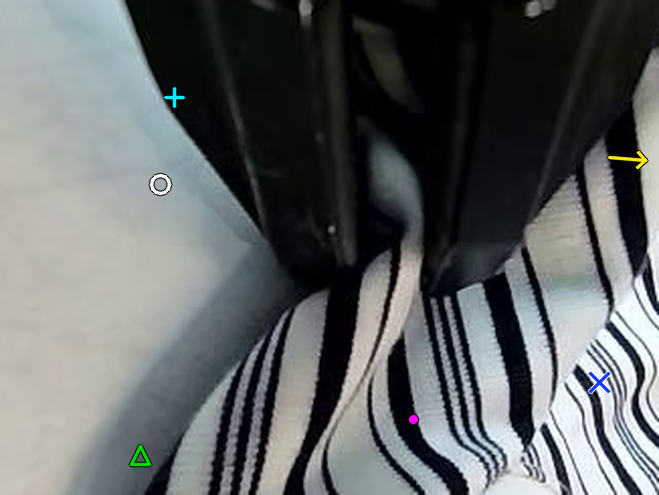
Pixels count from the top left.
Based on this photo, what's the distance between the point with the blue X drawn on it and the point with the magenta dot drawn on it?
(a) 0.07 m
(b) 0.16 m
a
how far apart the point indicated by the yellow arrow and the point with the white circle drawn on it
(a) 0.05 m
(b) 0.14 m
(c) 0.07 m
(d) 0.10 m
c
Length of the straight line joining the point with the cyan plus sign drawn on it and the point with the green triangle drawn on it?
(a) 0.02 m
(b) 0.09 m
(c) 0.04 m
c
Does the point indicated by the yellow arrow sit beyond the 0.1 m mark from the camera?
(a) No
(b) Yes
a
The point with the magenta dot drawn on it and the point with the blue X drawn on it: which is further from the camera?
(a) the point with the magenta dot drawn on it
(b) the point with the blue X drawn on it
b
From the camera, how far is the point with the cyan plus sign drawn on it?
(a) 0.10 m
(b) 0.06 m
b
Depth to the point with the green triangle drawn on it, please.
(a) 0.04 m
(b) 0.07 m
b
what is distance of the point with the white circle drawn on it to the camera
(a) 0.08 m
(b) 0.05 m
a
